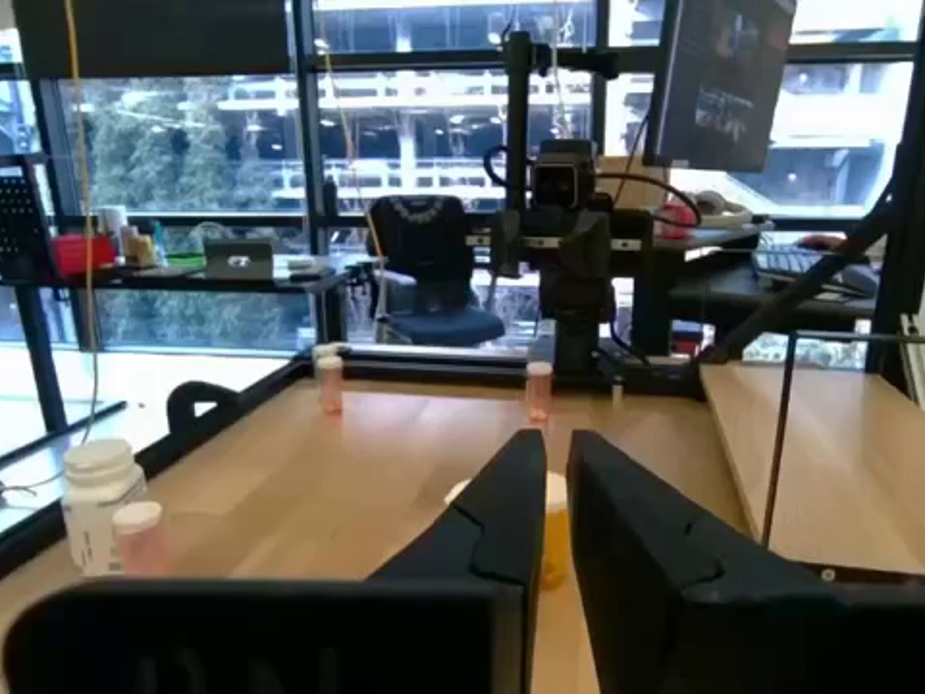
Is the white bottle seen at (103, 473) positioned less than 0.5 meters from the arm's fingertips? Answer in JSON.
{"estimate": true}
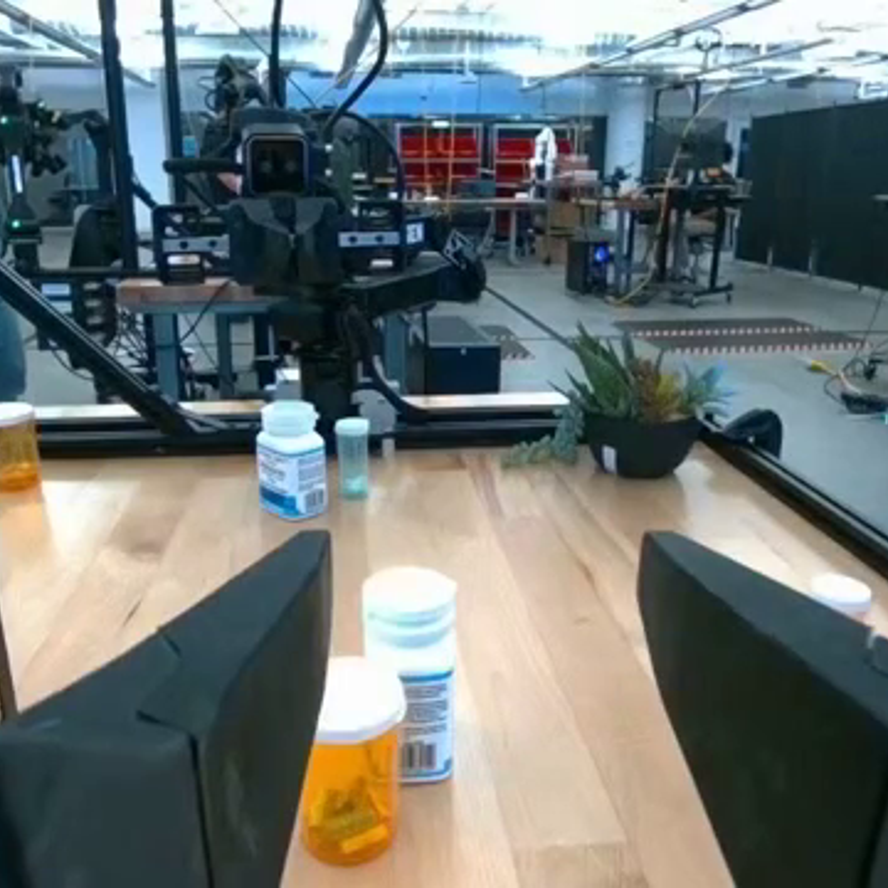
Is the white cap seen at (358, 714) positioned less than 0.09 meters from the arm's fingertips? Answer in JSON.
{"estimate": false}
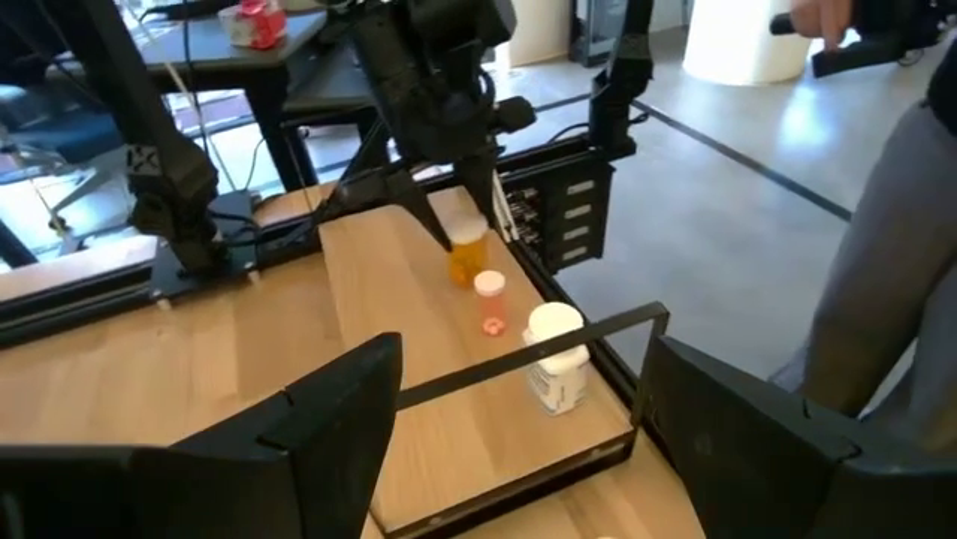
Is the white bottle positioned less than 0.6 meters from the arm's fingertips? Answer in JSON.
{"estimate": true}
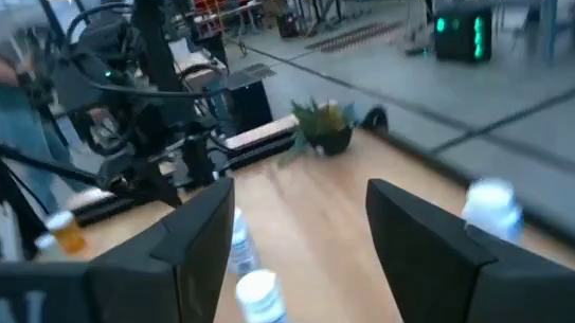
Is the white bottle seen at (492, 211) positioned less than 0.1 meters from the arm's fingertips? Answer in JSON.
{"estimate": false}
